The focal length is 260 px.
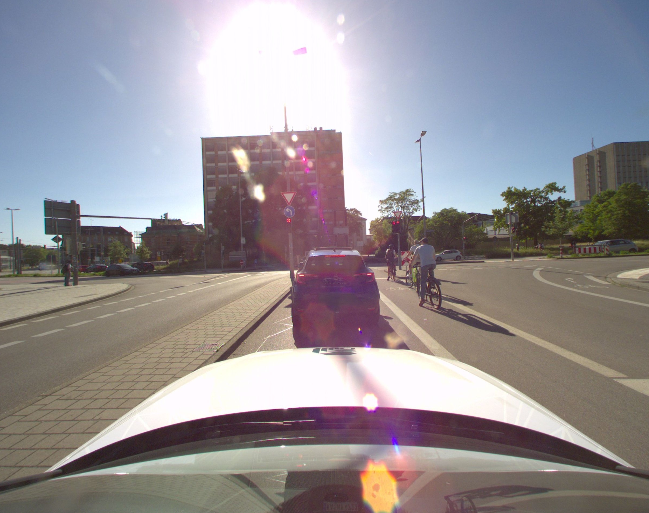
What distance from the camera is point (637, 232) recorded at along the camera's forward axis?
4442 cm

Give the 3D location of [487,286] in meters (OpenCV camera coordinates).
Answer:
(6.19, 1.11, 9.82)

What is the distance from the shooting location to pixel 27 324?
693 centimetres

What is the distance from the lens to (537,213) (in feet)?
135

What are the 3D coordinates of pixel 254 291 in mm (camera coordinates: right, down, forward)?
(-2462, 1209, 9324)

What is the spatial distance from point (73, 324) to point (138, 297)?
4.44 m

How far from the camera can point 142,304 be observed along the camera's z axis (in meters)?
8.89

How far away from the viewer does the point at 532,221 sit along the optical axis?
4097 cm

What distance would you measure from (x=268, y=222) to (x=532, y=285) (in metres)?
46.8

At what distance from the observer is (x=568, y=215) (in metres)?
41.2

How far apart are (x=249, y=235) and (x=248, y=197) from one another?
29.6ft

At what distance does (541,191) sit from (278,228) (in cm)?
4984

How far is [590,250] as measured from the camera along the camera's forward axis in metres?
22.8

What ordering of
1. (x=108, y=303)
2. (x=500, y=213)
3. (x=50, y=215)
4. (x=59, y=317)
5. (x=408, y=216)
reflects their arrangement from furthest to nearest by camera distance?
(x=408, y=216) > (x=500, y=213) > (x=50, y=215) > (x=108, y=303) > (x=59, y=317)

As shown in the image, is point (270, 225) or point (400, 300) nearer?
point (400, 300)

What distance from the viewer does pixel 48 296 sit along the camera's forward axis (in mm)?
13379

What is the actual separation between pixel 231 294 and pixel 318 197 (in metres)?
72.3

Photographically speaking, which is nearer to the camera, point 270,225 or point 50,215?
point 50,215

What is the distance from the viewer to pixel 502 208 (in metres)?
46.9

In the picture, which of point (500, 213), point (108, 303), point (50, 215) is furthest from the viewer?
point (500, 213)

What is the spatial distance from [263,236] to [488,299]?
4654 cm

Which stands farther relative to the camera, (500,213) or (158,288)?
(500,213)

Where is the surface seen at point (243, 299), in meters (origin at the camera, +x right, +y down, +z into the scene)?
(-2.40, 1.24, 7.89)
